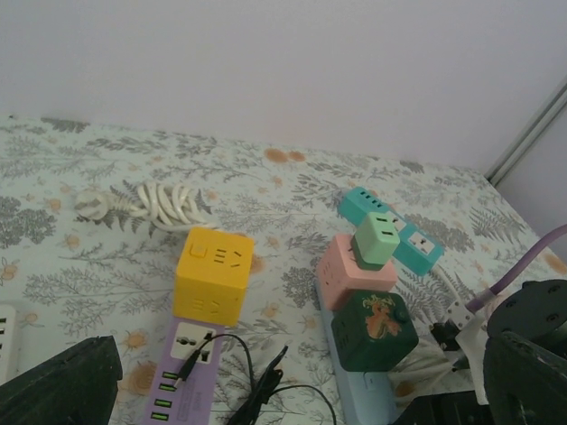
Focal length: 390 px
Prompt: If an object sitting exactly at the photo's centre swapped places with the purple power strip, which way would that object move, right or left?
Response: Left.

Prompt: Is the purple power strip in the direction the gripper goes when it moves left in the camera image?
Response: Yes.

